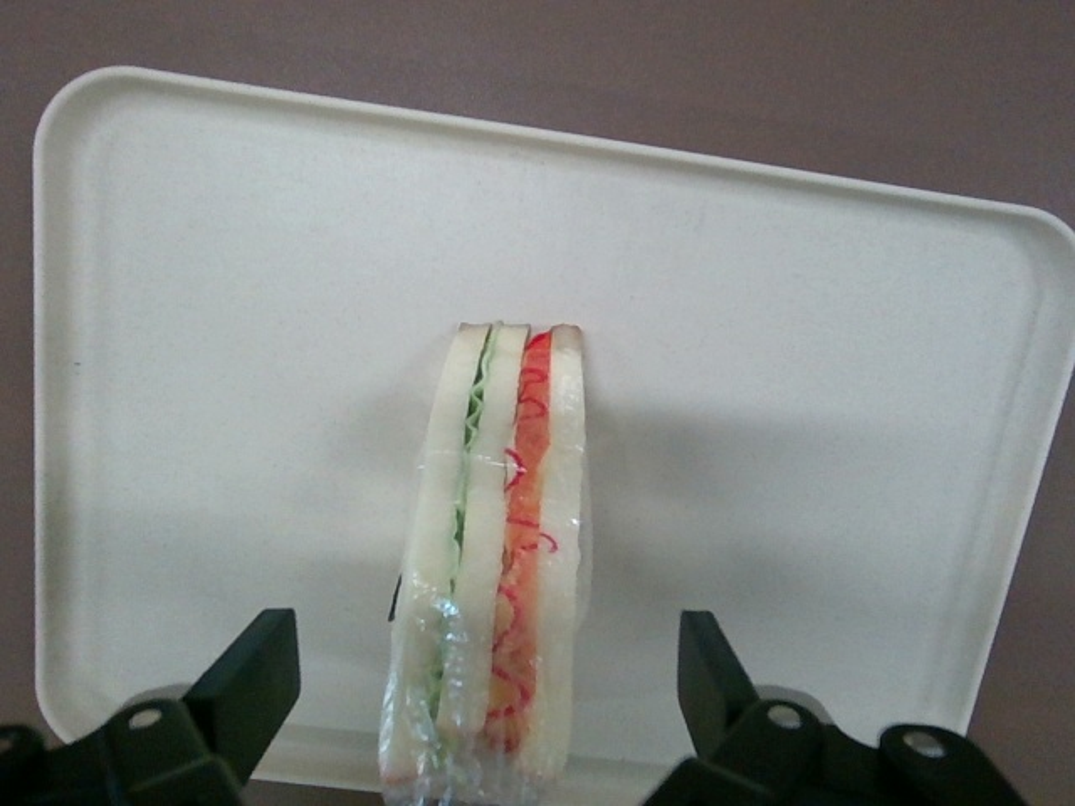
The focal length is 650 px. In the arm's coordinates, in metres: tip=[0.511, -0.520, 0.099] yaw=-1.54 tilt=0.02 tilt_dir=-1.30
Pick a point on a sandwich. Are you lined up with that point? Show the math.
Sandwich: at (523, 487)
Where the gripper would land: (496, 592)
Offset right in the image ≈ 0.008 m
Offset up in the image ≈ 0.022 m
Image right, in the arm's axes = (cos(yaw), sin(yaw)) = (cos(-1.54), sin(-1.54)) = (0.031, -1.000)
Image up, in the arm's axes = (-sin(yaw), cos(yaw)) = (1.000, 0.031)
Move = offset right · image right + offset up · image up = 0.008 · (0.031, -1.000) + 0.022 · (1.000, 0.031) = (0.022, -0.007) m
Goal = tip + move = (0.511, -0.520) + (0.022, -0.007) = (0.533, -0.527) m
Distance to move = √(0.022² + (-0.007)²) = 0.023 m
Lined up (within 0.02 m)? 0.023 ≥ 0.02, so no
